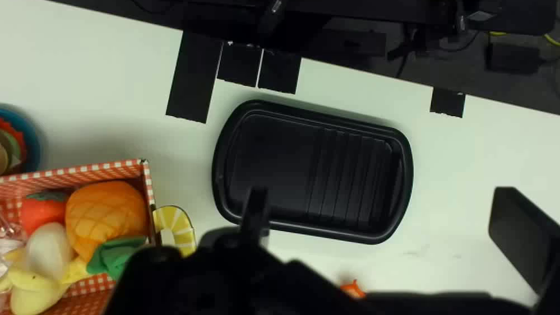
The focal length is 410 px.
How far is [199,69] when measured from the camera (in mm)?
512

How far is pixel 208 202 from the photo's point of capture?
523 mm

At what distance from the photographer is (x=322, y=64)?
1.745ft

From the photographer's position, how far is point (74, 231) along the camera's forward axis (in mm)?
416

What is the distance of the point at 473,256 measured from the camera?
1.885 feet

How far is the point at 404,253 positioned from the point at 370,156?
0.479 feet

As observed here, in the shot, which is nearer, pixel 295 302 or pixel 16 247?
pixel 295 302

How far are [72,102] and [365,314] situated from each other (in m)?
0.502

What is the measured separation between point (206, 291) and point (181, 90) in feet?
1.396

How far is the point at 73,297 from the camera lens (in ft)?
1.648

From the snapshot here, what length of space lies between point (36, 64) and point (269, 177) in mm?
303

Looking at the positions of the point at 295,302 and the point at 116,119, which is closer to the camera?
the point at 295,302

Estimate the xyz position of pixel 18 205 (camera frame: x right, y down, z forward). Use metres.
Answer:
(-0.301, 0.056, 0.490)

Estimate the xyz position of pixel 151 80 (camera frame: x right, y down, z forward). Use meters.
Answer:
(-0.156, -0.094, 0.506)

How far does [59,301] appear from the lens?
19.60 inches

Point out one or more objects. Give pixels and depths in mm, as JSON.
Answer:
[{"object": "basket", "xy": [51, 177], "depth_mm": 405}, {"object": "yellow plush toy", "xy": [36, 297], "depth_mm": 437}, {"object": "black ribbed tray", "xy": [313, 172], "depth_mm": 526}, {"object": "orange pineapple plush", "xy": [105, 216], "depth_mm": 413}]

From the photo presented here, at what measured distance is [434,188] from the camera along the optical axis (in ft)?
1.840

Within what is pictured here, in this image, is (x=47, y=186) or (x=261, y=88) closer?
(x=47, y=186)
